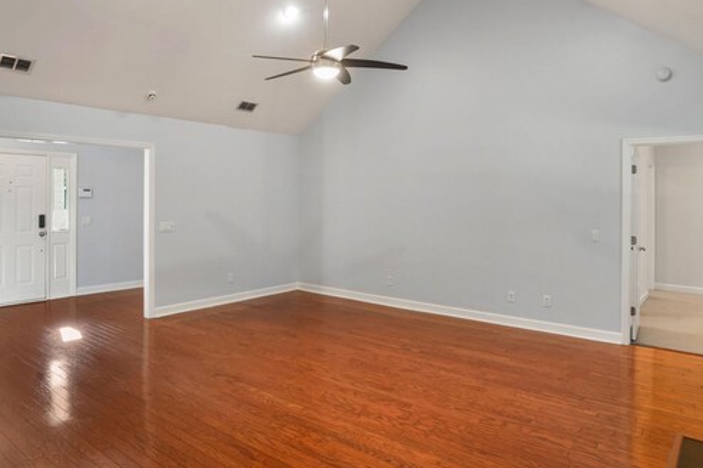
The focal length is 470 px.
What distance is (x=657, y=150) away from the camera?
7.95 metres

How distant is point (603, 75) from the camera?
490 cm

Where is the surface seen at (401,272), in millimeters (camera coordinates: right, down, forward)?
(699, 536, 6589)

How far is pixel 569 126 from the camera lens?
5.13 metres

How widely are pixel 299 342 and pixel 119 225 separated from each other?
460 cm

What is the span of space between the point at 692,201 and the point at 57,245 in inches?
398

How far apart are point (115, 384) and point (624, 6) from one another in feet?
18.2

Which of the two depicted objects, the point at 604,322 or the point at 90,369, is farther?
the point at 604,322

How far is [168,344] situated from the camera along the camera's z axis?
4.91m

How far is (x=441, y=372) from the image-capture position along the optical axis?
13.6 feet

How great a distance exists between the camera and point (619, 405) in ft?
11.5

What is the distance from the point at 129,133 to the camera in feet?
18.5

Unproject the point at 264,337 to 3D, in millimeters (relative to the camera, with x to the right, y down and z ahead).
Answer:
(-975, 1142, 5223)

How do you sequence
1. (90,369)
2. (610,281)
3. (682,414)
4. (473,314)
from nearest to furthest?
(682,414) → (90,369) → (610,281) → (473,314)

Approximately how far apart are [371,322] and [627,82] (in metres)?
3.84

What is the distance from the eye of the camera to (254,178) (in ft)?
23.4

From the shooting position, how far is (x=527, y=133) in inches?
213

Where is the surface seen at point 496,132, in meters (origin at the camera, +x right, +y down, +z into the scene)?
(1.75, -1.23, 5.65)

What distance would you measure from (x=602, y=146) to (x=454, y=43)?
2.24 metres

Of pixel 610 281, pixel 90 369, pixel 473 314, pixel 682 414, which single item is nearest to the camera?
pixel 682 414

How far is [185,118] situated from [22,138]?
191 centimetres

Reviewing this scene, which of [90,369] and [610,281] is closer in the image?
[90,369]
